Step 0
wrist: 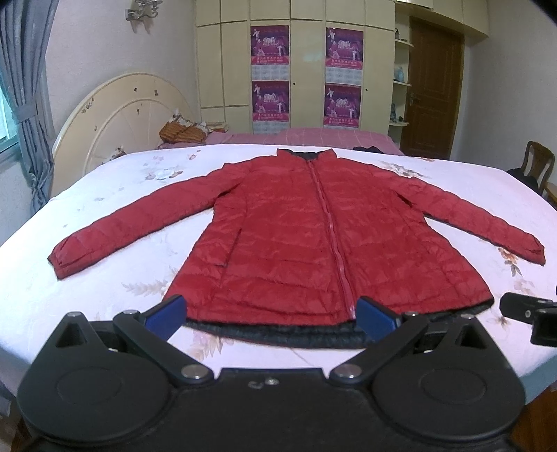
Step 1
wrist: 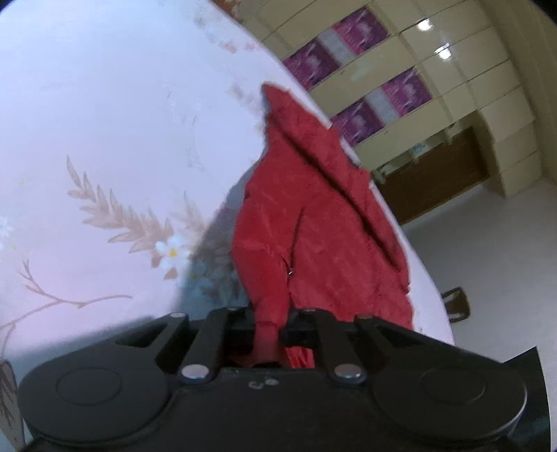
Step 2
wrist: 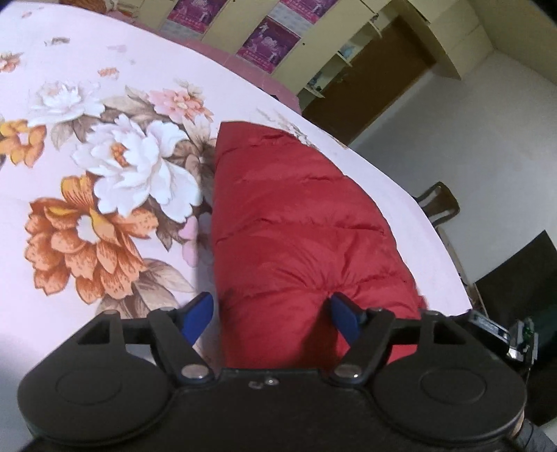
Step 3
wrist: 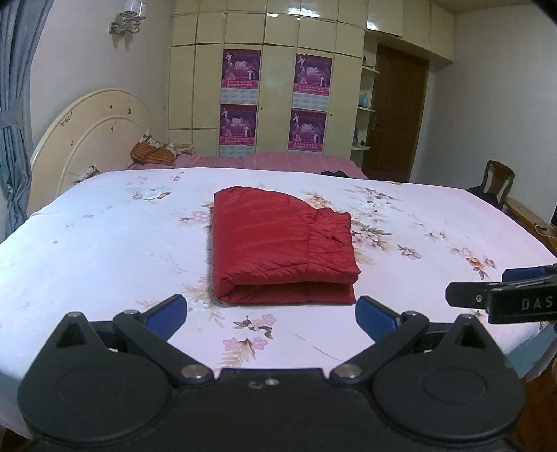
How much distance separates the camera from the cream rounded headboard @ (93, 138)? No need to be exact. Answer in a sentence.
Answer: From where the picture was taken, the cream rounded headboard @ (93, 138) is about 1.1 meters away.
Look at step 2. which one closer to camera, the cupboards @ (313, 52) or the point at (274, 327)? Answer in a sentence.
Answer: Of the point at (274, 327) and the cupboards @ (313, 52), the one nearer the lens is the point at (274, 327).
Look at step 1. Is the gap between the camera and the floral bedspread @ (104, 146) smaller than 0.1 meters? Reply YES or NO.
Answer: NO.
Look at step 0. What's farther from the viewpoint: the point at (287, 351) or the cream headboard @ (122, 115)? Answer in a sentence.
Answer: Of the point at (287, 351) and the cream headboard @ (122, 115), the more remote from the camera is the cream headboard @ (122, 115).
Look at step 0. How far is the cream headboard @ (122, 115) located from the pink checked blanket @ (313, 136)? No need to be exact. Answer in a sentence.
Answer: The segment joining the cream headboard @ (122, 115) and the pink checked blanket @ (313, 136) has a length of 1.4 meters.
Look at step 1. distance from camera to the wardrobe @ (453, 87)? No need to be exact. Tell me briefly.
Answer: Measured from the camera, the wardrobe @ (453, 87) is 1.7 meters away.
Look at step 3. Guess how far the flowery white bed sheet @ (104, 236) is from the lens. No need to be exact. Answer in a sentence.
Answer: From the lens, the flowery white bed sheet @ (104, 236) is about 0.5 meters away.
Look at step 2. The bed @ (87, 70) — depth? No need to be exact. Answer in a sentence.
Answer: The camera sees the bed @ (87, 70) at a depth of 0.2 meters.
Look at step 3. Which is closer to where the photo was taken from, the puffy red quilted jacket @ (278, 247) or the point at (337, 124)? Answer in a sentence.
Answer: Between the puffy red quilted jacket @ (278, 247) and the point at (337, 124), the one more in the foreground is the puffy red quilted jacket @ (278, 247).
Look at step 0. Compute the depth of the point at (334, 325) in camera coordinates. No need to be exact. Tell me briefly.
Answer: The scene depth at the point at (334, 325) is 0.3 meters.
